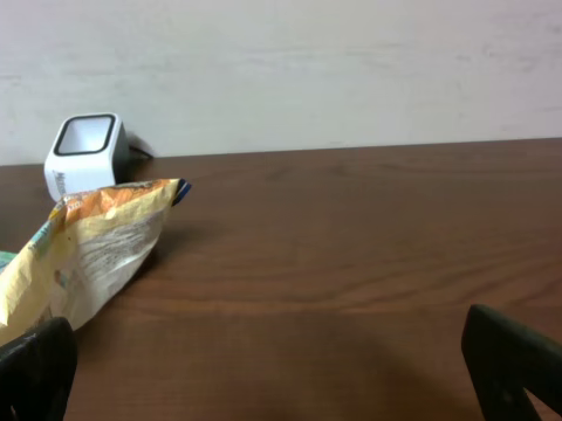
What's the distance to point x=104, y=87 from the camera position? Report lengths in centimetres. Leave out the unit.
54.0
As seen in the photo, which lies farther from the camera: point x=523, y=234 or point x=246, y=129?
point x=246, y=129
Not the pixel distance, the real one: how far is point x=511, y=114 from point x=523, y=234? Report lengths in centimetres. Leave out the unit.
27.1
